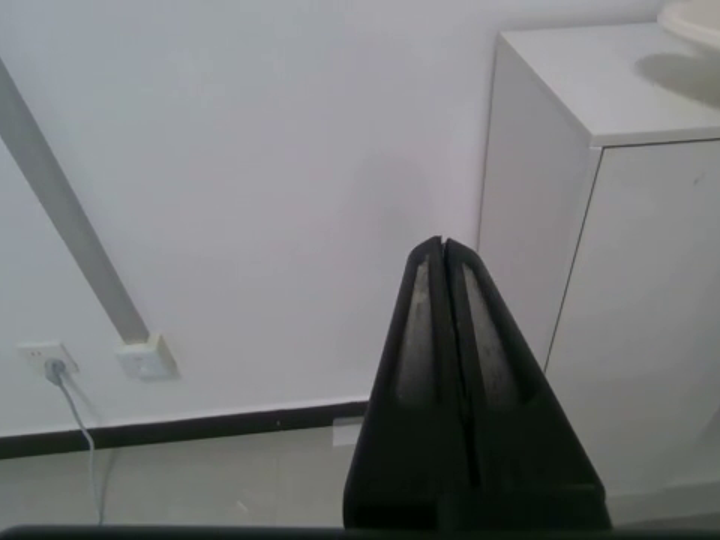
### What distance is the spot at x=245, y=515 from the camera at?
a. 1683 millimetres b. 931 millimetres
b. 931 millimetres

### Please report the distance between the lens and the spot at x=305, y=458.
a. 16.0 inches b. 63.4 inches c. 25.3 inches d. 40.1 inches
d. 40.1 inches

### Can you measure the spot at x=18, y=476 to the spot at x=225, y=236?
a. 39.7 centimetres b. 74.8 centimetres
b. 74.8 centimetres

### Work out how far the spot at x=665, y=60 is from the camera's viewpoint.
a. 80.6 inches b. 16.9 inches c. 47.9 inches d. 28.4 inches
b. 16.9 inches

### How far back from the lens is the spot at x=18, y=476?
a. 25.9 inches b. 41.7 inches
b. 41.7 inches

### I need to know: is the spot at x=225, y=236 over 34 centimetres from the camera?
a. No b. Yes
b. Yes

